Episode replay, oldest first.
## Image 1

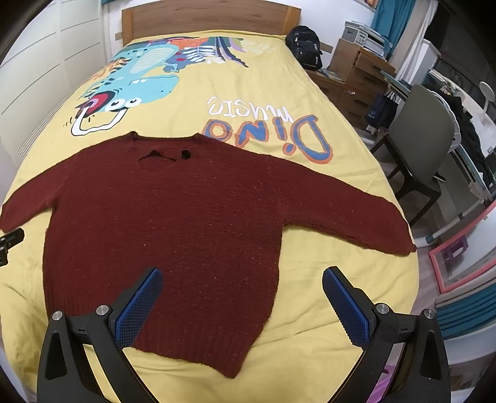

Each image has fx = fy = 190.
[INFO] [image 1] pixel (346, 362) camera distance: 22.1 centimeters
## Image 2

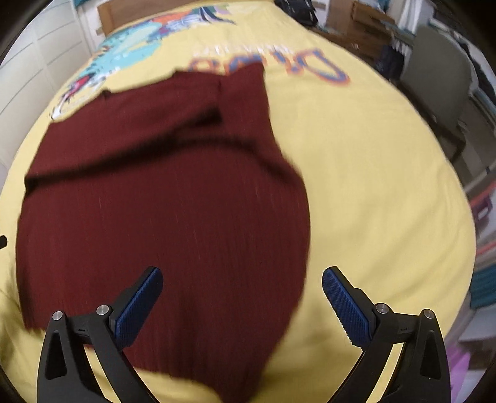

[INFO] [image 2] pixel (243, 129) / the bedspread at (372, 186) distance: 17.1 centimeters
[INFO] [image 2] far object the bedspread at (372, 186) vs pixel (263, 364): The bedspread at (372, 186)
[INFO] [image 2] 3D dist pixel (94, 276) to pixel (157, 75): 40.7 centimeters
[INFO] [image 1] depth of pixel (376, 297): 29.5 centimeters
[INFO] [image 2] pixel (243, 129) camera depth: 20.9 centimeters
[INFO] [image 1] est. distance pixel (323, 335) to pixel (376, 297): 14.2 centimeters
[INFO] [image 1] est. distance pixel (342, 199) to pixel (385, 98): 157.8 centimeters
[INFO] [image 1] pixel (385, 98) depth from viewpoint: 110.8 centimeters
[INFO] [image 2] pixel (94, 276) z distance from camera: 15.0 centimeters
